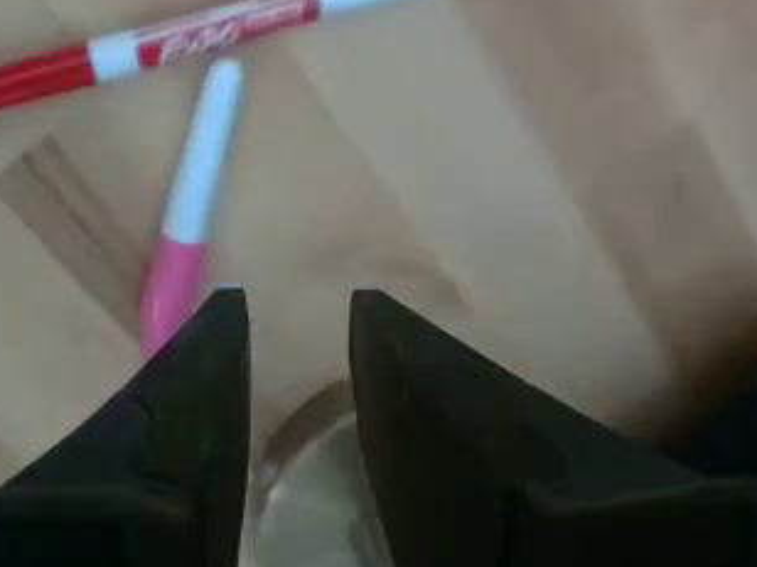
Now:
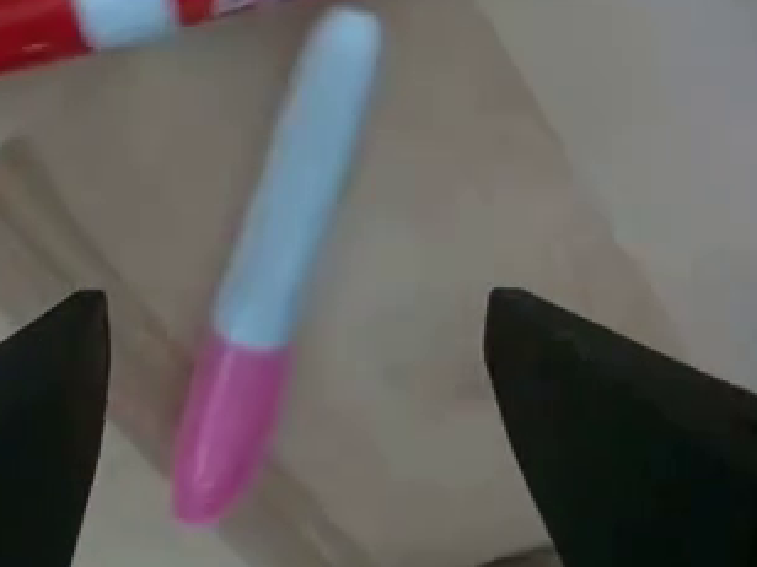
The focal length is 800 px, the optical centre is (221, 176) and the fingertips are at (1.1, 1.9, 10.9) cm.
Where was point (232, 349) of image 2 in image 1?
[173, 245]
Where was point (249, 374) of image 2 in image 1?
[183, 258]
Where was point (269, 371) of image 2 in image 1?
[194, 256]
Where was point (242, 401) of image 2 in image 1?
[180, 273]
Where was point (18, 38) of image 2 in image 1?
[62, 78]
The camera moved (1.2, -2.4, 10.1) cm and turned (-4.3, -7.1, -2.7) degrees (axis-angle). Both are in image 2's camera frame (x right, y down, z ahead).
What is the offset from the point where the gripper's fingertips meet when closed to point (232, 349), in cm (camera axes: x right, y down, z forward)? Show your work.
Match in image 1: (173, 245)
Lens distortion: small
Corrected for the turn = (173, 245) rotated by (4.3, 7.1, 2.7) degrees = (270, 185)
Shift in y = 185 - 349 = -164 px
Pixels from centre = 185 - 176 = 9 px
Depth = (focal length * move down - pixels from centre * move ahead) / shift = (800 * (-2.4) - 9 * 10.1) / (-164) = (-1920 - 90.9) / (-164) = -2010.9 / (-164) = 12.3 cm
Right of the camera = (x - centre x) * depth / focal length = (232 - 221) * 12.3 / 800 = 0.2 cm
Down from the camera = (y - centre y) * depth / focal length = (349 - 176) * 12.3 / 800 = 2.7 cm
Offset = (right, down, depth) - fingertips = (0.2, 2.7, 12.3) - (1.1, 1.9, 10.9) = (-0.9, 0.8, 1.4) cm
Between the fingers? maybe
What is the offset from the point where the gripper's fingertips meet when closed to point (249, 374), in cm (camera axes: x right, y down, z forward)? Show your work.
Match in image 1: (183, 258)
Lens distortion: small
Corrected for the turn = (183, 258) rotated by (4.3, 7.1, 2.7) degrees = (280, 198)
Shift in y = 198 - 374 = -176 px
Pixels from centre = 198 - 176 = 22 px
Depth = (focal length * move down - pixels from centre * move ahead) / shift = (800 * (-2.4) - 22 * 10.1) / (-176) = (-1920 - 222.2) / (-176) = -2142.2 / (-176) = 12.2 cm
Right of the camera = (x - centre x) * depth / focal length = (249 - 221) * 12.2 / 800 = 0.4 cm
Down from the camera = (y - centre y) * depth / focal length = (374 - 176) * 12.2 / 800 = 3.0 cm
Offset = (right, down, depth) - fingertips = (0.4, 3.0, 12.2) - (1.1, 1.9, 10.9) = (-0.7, 1.1, 1.3) cm
Between the fingers? maybe
